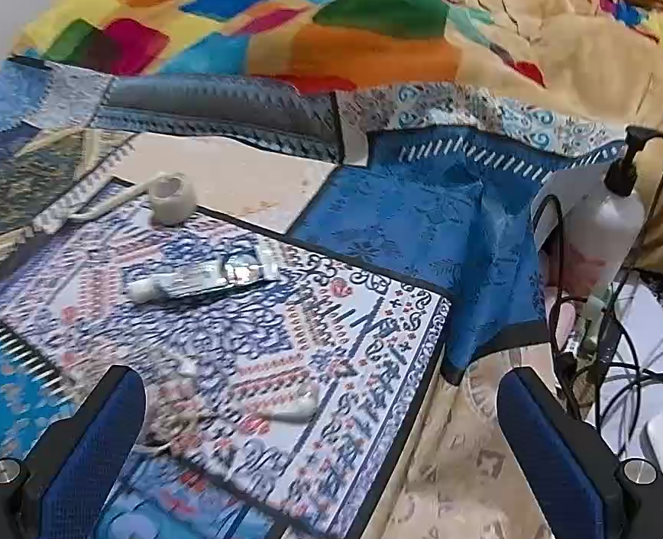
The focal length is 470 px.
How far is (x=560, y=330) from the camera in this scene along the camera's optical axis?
1.198ft

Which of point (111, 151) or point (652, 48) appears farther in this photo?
point (652, 48)

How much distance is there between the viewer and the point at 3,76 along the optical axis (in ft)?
2.14

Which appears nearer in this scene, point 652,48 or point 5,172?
point 5,172

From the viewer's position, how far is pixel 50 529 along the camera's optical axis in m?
0.06

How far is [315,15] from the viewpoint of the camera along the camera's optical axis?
19.28 inches

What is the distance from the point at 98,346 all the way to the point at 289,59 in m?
0.36

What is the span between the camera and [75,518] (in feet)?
0.23

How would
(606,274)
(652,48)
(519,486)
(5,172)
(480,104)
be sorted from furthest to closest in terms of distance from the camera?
(652,48) → (5,172) → (480,104) → (606,274) → (519,486)

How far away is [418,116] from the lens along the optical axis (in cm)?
42.8

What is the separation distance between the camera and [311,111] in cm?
45.7

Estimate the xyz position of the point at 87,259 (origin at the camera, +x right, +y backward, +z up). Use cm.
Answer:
(-19.4, -34.0, 0.7)

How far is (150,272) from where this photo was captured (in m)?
0.33

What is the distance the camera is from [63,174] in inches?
16.80

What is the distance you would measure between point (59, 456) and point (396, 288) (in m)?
0.26

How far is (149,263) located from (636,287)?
44.7 cm

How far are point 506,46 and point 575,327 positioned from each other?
0.42 metres

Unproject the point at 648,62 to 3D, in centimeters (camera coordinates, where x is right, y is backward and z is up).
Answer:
(42.1, -47.2, 26.5)

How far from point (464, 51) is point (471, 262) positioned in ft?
0.82

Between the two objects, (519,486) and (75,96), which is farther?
(75,96)

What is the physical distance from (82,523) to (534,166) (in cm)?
42.3

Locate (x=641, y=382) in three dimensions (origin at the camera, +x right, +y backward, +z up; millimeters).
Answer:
(264, -331, -99)

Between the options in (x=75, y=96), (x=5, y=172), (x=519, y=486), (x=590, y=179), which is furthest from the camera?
(x=75, y=96)
